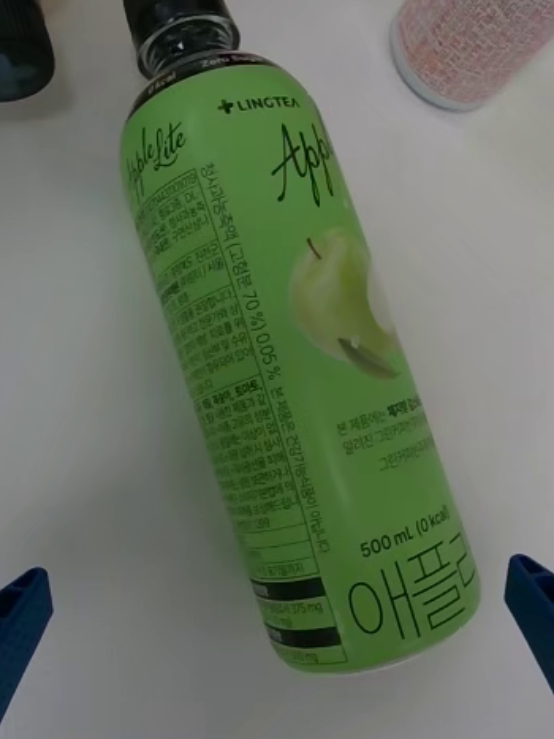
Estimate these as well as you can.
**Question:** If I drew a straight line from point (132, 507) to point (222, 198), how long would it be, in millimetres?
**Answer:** 100 mm.

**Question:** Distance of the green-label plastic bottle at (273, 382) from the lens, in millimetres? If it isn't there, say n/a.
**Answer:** 156 mm.

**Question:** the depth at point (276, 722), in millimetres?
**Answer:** 197 mm.

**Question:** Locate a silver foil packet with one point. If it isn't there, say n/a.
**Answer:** n/a

